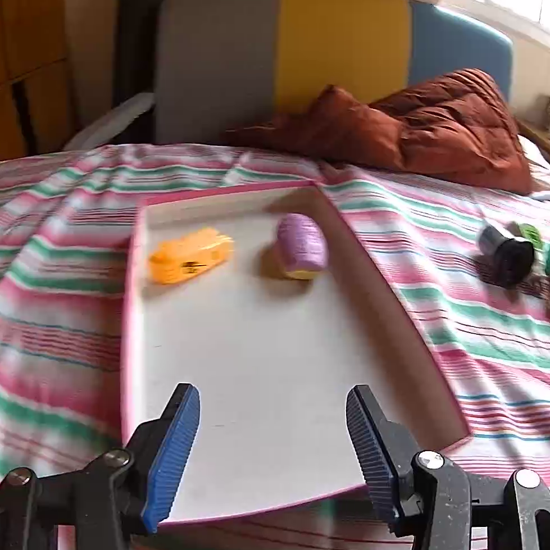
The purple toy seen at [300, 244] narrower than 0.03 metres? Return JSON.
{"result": false}
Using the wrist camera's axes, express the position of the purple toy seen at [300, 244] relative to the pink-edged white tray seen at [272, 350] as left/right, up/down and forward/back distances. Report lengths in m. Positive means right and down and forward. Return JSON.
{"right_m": 0.023, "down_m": -0.081, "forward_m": 0.040}
